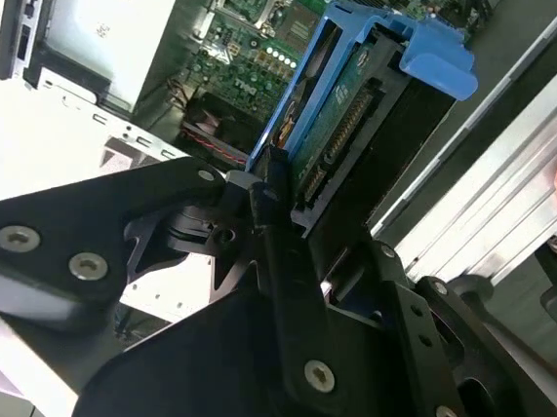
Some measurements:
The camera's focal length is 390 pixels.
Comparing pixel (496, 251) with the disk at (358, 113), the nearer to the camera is the disk at (358, 113).
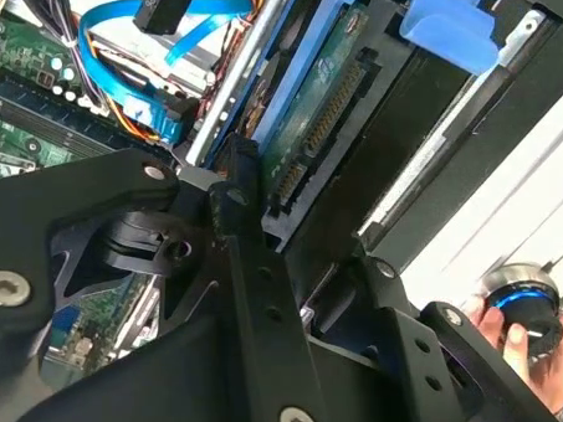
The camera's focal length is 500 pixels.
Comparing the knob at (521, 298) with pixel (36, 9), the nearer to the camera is pixel (36, 9).
